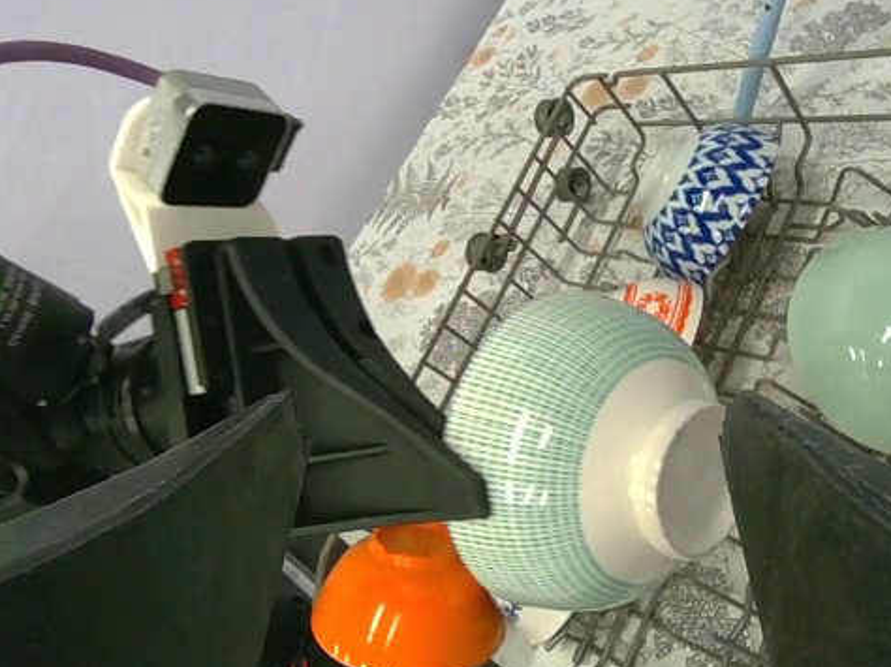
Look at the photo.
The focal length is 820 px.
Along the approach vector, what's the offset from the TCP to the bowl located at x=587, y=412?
2 in

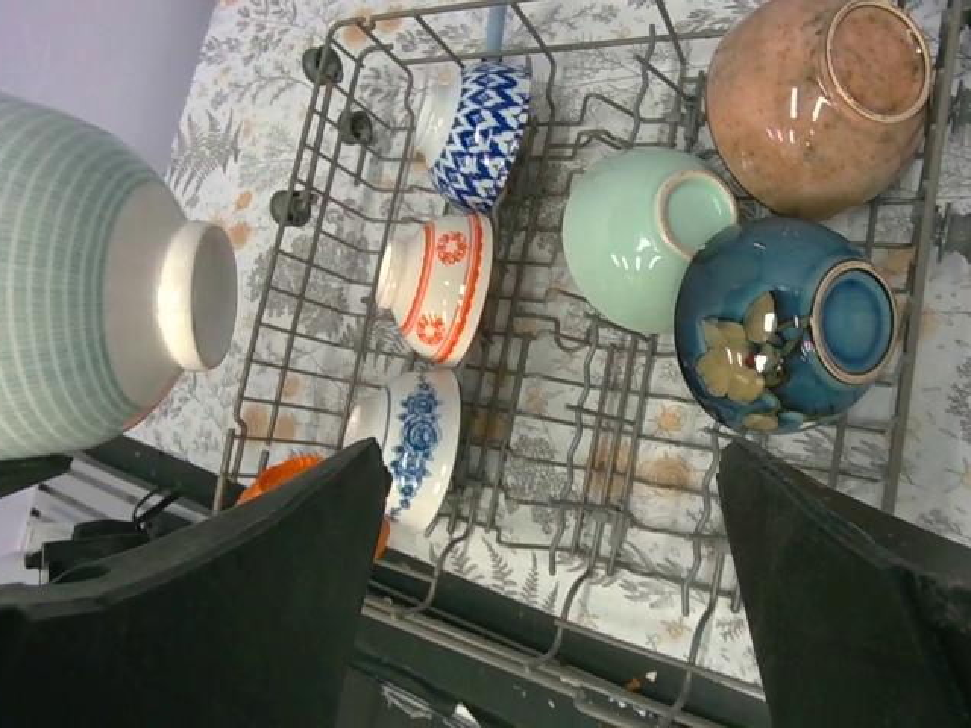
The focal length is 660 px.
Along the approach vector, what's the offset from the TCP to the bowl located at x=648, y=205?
9 in

